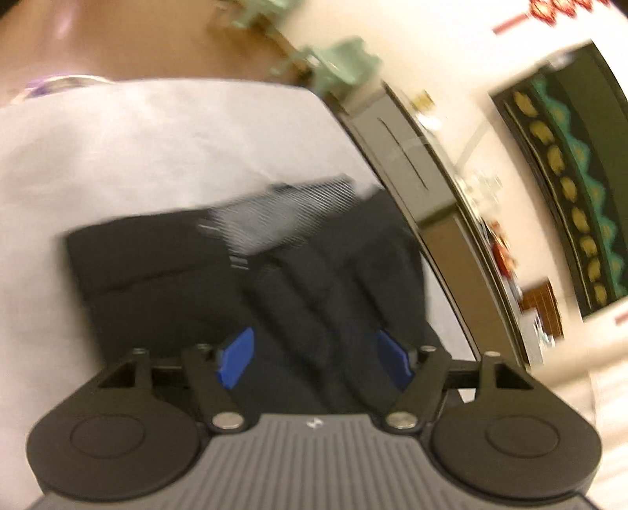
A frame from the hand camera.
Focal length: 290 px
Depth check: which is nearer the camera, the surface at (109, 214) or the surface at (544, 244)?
surface at (109, 214)
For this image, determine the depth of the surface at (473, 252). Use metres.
1.200
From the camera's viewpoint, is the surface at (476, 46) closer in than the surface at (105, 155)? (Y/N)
N
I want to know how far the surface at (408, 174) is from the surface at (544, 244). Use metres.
0.918
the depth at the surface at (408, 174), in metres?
1.234
